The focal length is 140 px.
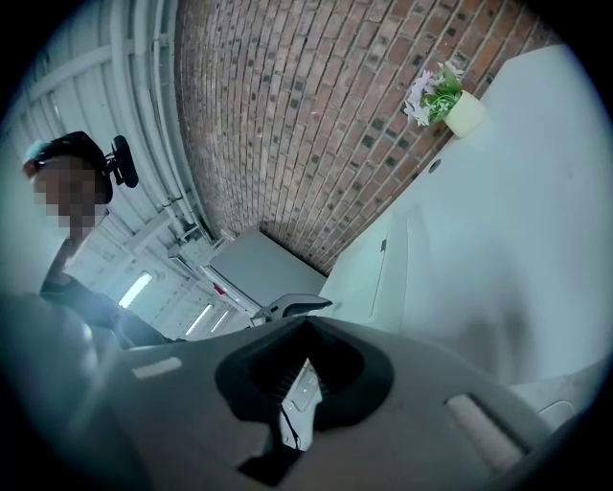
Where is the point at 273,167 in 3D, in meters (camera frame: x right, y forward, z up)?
(-0.182, 0.789, 0.455)

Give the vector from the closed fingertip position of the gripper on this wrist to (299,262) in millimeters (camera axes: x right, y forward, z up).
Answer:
(-35, 1115, -104)

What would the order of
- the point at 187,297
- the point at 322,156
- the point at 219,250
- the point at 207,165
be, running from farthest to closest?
the point at 187,297 → the point at 219,250 → the point at 207,165 → the point at 322,156

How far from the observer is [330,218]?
846mm

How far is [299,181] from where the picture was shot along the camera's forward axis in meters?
0.776

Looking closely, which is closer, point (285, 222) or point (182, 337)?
point (285, 222)

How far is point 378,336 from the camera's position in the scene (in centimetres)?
7.1

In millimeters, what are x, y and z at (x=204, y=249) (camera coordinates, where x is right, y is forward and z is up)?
(-1873, 2401, -110)

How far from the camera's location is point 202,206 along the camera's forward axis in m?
1.826

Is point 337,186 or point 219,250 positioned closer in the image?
point 337,186

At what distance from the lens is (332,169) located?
63.0cm

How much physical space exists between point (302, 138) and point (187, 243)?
2362 millimetres

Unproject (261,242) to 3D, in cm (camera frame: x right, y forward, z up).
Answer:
(-36.5, 121.9, 1.6)

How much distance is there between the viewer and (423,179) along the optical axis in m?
0.376

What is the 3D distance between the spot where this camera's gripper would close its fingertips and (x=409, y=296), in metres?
0.218

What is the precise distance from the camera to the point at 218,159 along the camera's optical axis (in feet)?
3.169

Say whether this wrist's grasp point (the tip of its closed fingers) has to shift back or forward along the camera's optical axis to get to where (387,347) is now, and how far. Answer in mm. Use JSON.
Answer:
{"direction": "back", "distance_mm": 49}

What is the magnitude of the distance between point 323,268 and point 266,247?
1.729 feet

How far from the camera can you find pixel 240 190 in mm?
1104

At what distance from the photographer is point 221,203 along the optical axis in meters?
1.442

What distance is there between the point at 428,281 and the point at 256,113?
3.128 feet

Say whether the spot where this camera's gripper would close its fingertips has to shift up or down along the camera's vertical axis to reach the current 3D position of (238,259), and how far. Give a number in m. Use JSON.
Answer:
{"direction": "down", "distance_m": 0.069}

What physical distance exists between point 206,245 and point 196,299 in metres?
2.126

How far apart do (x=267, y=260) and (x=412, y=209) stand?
1.025m

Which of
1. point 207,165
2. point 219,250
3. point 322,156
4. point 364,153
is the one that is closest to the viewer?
point 364,153

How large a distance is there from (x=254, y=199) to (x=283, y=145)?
555 millimetres
